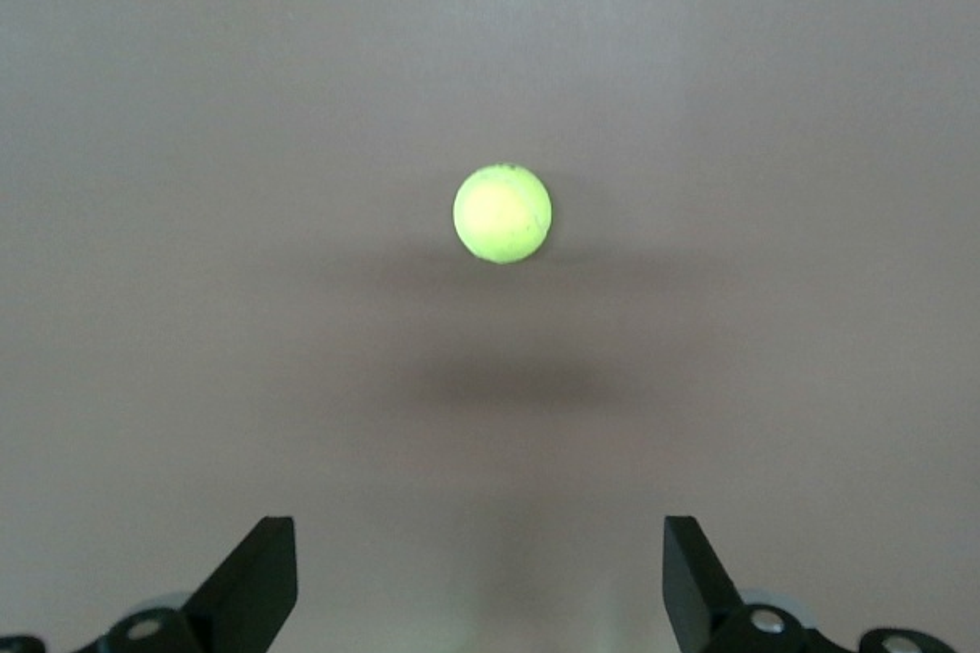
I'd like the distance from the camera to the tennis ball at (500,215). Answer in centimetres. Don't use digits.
Forty centimetres
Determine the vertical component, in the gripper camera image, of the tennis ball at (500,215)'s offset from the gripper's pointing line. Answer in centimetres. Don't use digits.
Nine centimetres up
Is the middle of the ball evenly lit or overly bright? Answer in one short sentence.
The middle of the ball looks overly bright and washed out.
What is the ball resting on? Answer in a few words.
A plain grey surface
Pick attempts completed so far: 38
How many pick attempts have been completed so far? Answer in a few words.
38 pick attempts
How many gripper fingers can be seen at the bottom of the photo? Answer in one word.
Two
